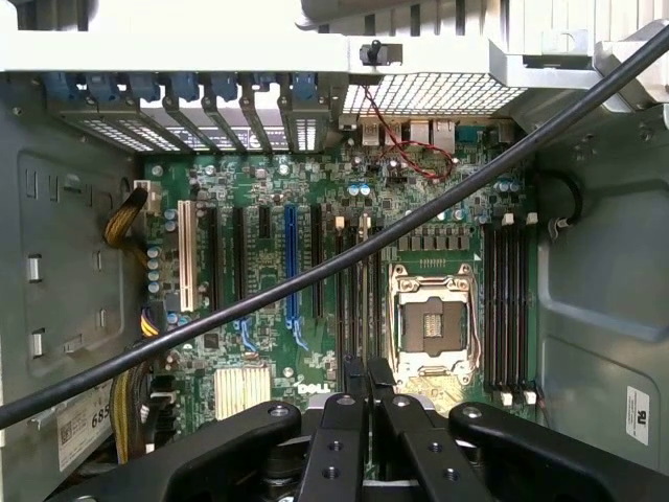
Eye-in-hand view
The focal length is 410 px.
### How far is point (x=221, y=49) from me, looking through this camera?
roughly 17.8 cm

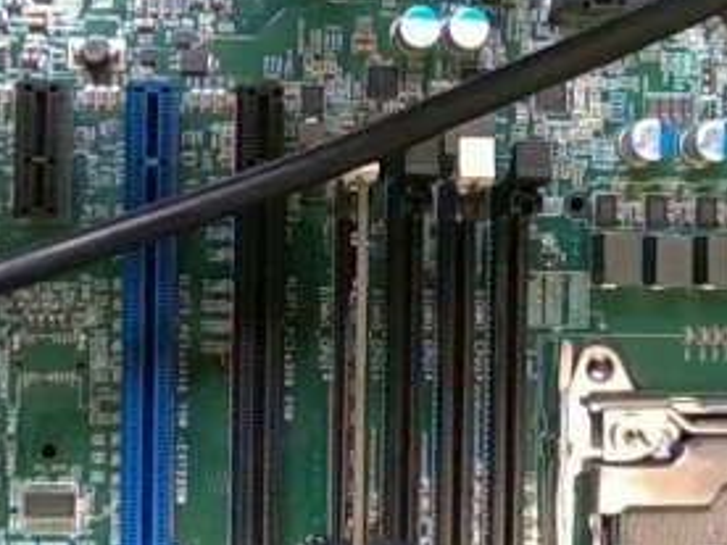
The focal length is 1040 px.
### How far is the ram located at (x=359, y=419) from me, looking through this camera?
roughly 20.1 cm

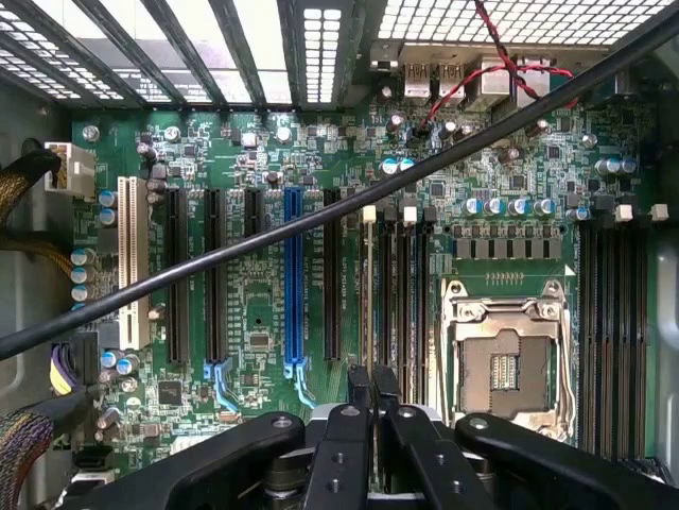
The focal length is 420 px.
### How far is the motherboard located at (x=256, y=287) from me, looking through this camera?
roughly 22.5 cm

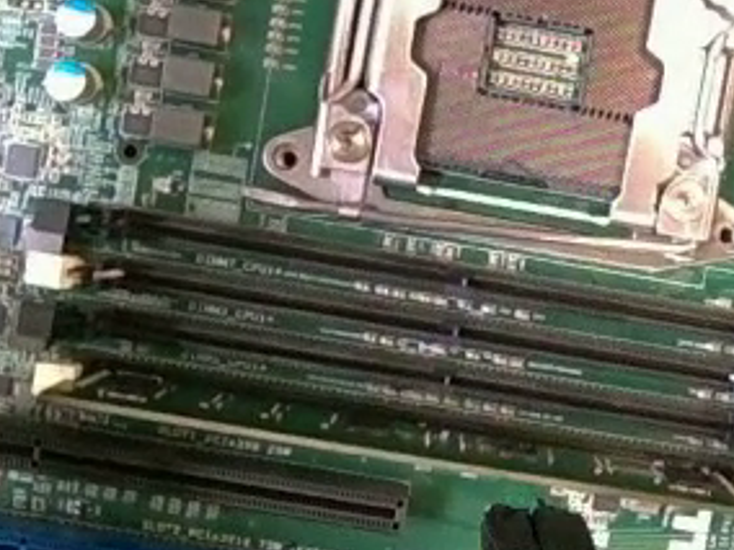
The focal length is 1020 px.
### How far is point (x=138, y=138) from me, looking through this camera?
roughly 21.4 cm

